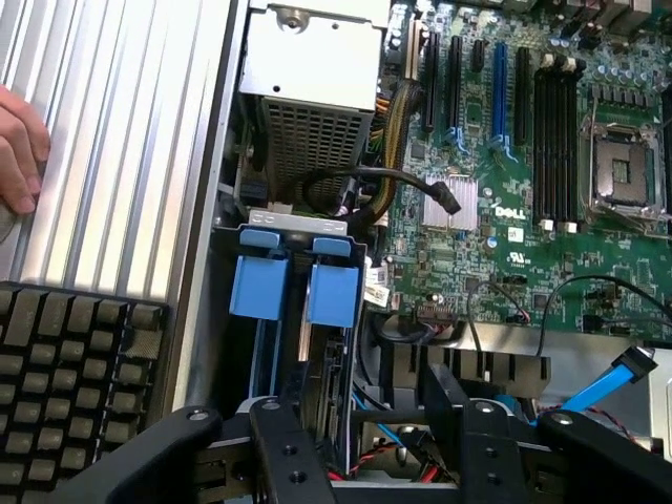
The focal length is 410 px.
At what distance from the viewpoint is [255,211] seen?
0.600 feet

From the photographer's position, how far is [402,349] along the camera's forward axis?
0.791 feet

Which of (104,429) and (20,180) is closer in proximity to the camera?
(104,429)

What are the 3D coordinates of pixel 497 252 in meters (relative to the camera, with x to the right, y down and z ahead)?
(0.131, -0.003, 0.333)

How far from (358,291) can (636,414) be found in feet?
0.656

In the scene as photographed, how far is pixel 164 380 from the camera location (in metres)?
0.312

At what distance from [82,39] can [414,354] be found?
38.0cm

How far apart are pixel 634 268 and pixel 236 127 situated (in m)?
0.339

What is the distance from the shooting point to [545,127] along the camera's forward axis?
0.353 metres

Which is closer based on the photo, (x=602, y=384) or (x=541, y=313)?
(x=602, y=384)

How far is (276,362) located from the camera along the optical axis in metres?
0.212

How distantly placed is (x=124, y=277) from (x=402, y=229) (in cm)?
22.4

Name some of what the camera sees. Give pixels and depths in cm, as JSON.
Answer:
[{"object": "black keyboard", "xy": [74, 368], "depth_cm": 28.2}]

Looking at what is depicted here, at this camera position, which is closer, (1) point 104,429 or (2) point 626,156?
(1) point 104,429

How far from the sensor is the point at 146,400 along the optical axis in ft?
0.963

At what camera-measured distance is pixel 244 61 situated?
0.610 feet

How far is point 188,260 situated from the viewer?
165mm

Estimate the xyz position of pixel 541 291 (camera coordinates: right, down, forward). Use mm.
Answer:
(166, 28, 331)
